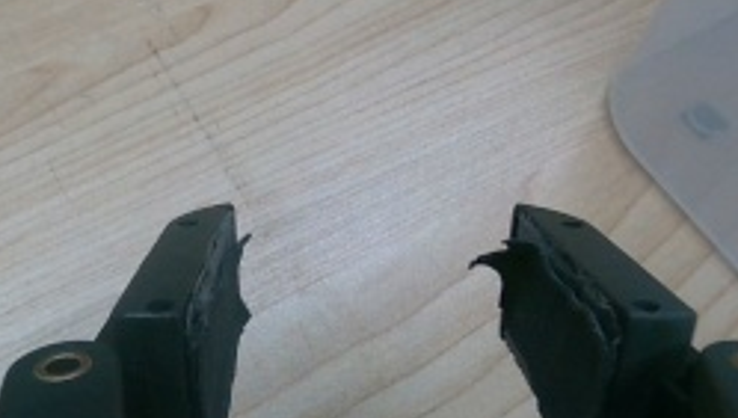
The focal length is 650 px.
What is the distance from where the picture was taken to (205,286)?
3.43 inches

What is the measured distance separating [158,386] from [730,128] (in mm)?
182

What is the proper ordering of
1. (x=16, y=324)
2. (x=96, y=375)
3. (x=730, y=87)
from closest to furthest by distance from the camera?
(x=96, y=375)
(x=16, y=324)
(x=730, y=87)

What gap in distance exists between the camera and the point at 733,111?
7.83 inches

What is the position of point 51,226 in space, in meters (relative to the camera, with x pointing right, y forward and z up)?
(-0.080, 0.158, -0.004)

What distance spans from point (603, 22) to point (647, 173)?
2.22 inches

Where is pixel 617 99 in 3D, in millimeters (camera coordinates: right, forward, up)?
(71, 193, 31)

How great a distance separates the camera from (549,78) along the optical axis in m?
0.20

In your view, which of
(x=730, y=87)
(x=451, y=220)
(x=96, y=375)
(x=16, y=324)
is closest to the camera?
(x=96, y=375)

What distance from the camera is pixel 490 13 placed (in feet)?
0.69

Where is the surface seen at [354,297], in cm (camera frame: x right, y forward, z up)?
(-0.4, 15.7, -2.2)

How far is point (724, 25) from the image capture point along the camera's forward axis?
0.712ft

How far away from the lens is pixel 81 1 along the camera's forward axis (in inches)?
7.73

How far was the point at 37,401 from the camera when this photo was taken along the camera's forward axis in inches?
2.53

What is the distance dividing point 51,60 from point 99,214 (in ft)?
0.18

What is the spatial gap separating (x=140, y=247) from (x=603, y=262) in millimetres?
111

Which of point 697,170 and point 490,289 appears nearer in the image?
point 490,289

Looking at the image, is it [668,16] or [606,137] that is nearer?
[606,137]

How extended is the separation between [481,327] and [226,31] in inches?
4.53

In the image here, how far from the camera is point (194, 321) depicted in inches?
3.15

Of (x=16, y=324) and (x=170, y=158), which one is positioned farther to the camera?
(x=170, y=158)

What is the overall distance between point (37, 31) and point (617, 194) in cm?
17.3

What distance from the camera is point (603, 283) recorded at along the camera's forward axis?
8.5cm
